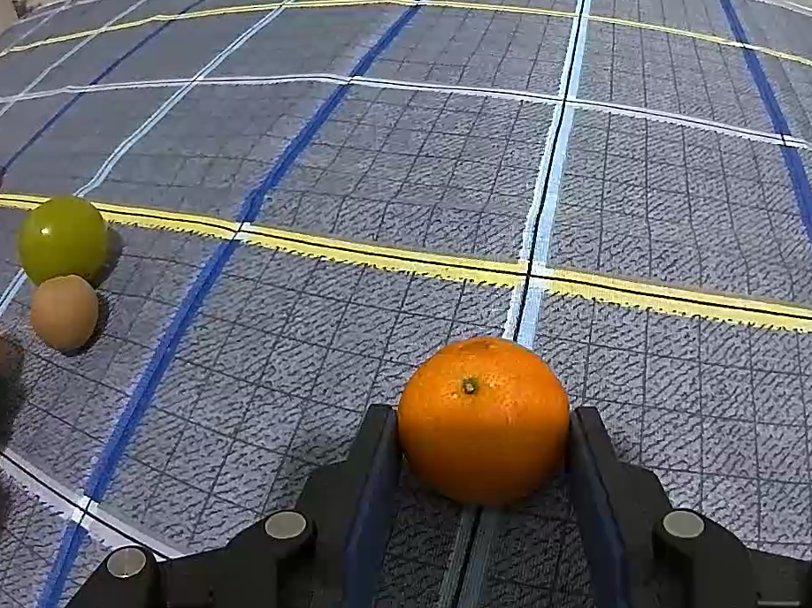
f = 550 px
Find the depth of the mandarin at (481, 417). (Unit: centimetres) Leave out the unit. 11
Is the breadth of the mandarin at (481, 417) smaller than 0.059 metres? Yes.
